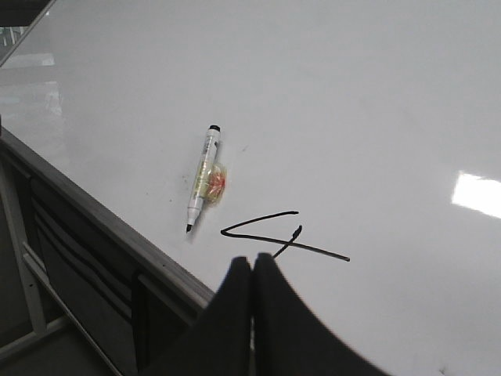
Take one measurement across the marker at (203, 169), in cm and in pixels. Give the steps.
Physical span ≈ 13.3 cm
Edge pixels: (188, 231), (215, 125)
Span in the image = sqrt((215 - 188)^2 + (231 - 125)^2) = 109 px
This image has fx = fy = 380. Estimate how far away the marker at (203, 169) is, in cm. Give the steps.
Distance = focal length * physical span / span in the image = 380 * 13.3 / 109 = 46.4 cm
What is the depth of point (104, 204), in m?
0.509
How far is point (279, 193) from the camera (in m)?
0.407
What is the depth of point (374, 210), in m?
0.356
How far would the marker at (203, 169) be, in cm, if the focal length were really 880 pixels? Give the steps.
Distance = focal length * physical span / span in the image = 880 * 13.3 / 109 = 107.4 cm
